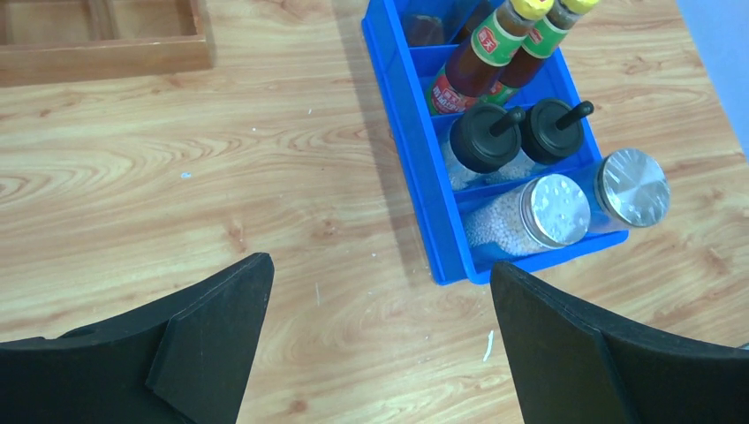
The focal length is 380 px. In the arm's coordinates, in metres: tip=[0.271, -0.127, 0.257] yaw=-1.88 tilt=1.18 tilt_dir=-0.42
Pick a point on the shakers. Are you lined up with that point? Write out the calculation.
Shakers: pixel (556, 209)
Spot straight below the gripper: (316, 303)
Error right in the picture ≈ 0.164 m
Error up in the picture ≈ 0.066 m
Picture right, in the arm's axes = (cos(yaw), sin(yaw)) = (cos(-1.88), sin(-1.88)) = (-0.304, -0.953)
Picture up, in the arm's axes = (-sin(yaw), cos(yaw)) = (0.953, -0.304)
Move = error right × picture right + error up × picture up = 0.164 × (-0.304, -0.953) + 0.066 × (0.953, -0.304) = (0.013, -0.176) m
Target = tip + move = (0.271, -0.127) + (0.013, -0.176) = (0.284, -0.303) m
Distance to move = √(0.013² + (-0.176)²) = 0.176 m
Lined up (within 0.02 m)? 0.176 ≥ 0.02, so no
